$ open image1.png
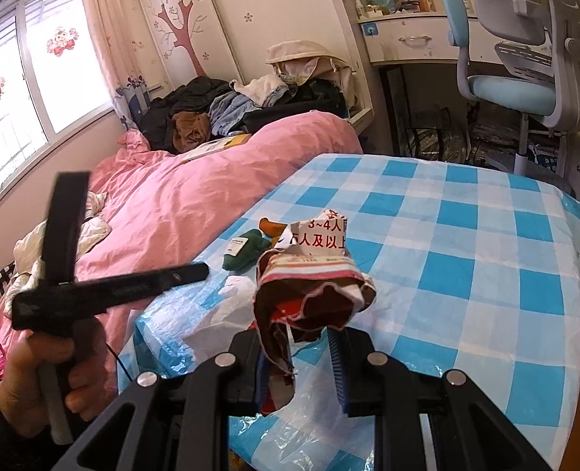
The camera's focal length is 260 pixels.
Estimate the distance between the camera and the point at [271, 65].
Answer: about 102.4 cm
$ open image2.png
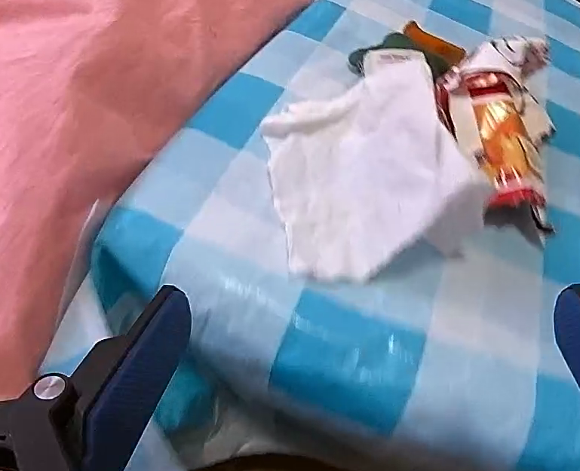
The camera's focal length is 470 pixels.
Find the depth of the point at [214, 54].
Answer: about 25.8 cm
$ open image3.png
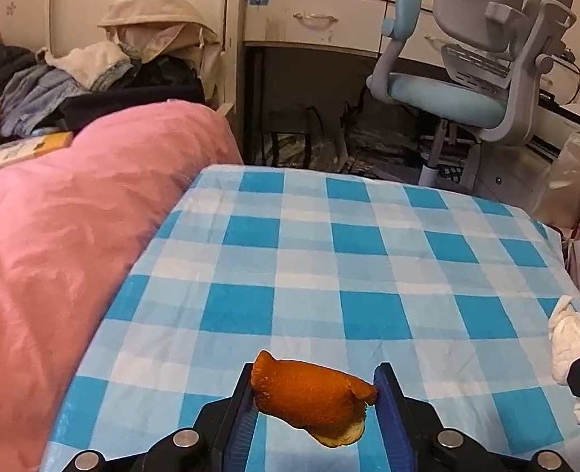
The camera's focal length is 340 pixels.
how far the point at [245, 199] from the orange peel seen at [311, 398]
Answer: about 33.4 cm
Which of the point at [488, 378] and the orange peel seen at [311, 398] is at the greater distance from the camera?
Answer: the point at [488, 378]
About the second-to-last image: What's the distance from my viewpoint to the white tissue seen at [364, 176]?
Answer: about 21.6 cm
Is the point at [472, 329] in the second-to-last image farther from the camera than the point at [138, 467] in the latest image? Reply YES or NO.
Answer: YES
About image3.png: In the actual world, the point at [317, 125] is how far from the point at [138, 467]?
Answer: about 148.0 cm
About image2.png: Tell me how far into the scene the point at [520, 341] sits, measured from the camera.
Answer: about 19.3 cm
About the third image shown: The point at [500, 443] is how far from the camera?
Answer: about 16.9 cm
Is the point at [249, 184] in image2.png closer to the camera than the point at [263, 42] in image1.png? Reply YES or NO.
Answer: YES
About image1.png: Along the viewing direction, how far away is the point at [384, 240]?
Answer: about 29.7 cm
